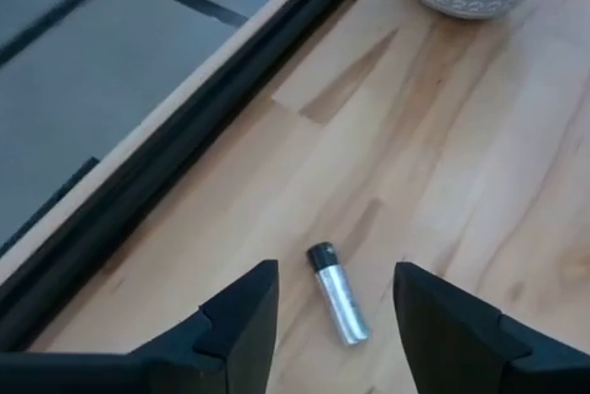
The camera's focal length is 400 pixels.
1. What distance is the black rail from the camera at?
Close to 20.9 centimeters.
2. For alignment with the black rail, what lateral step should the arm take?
About 9.0 centimeters to the left.
